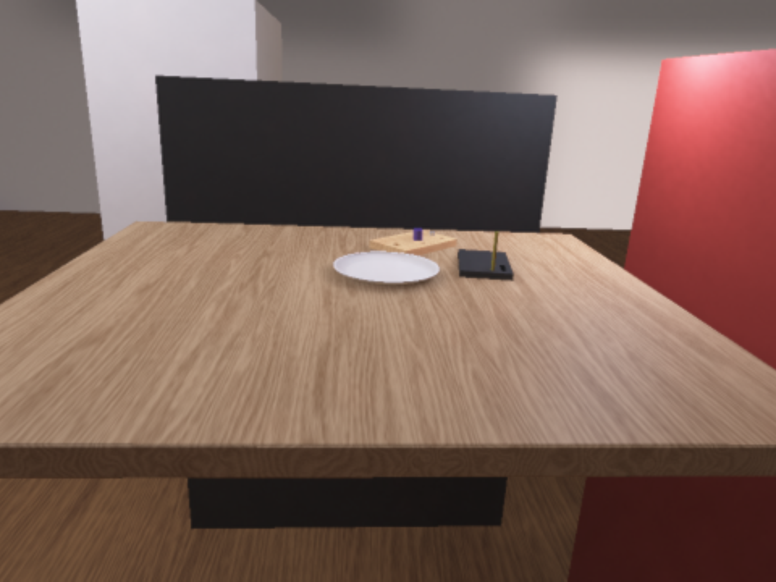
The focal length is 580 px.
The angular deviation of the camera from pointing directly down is 71°.
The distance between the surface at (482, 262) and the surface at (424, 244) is 119 millimeters.
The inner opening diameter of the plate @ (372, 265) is 147 millimeters.
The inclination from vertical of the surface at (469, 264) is 89°.
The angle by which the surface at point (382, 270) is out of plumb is 88°.
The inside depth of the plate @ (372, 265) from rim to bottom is 9 millimeters.
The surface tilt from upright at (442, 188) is 0°.
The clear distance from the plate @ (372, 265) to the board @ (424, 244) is 12 millimeters.
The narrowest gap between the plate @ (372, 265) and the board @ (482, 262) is 30 millimeters.
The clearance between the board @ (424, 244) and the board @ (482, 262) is 38 millimeters.
